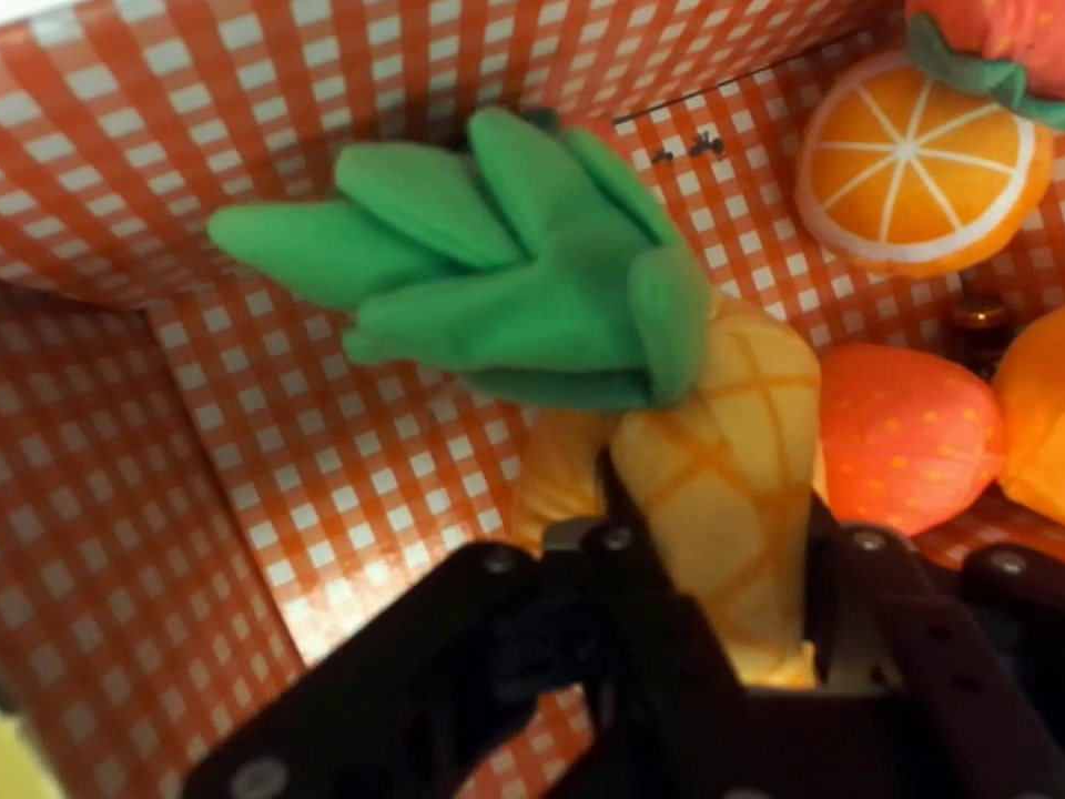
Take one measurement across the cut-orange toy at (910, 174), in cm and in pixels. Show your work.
Physical span ≈ 5.5 cm
Opposite edges: (810, 120), (1017, 232)
Apparent span = √((1017 − 810)² + (232 − 120)²) = 235 px
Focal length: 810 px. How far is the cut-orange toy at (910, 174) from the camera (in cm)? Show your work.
Depth = focal length × physical span / apparent span = 810 × 5.5 / 235 = 19.0 cm
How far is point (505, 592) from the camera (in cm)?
11.4
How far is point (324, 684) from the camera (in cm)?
9.5
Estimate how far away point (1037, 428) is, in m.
0.186
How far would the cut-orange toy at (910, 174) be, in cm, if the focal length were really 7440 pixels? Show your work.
Depth = focal length × physical span / apparent span = 7440 × 5.5 / 235 = 174.1 cm
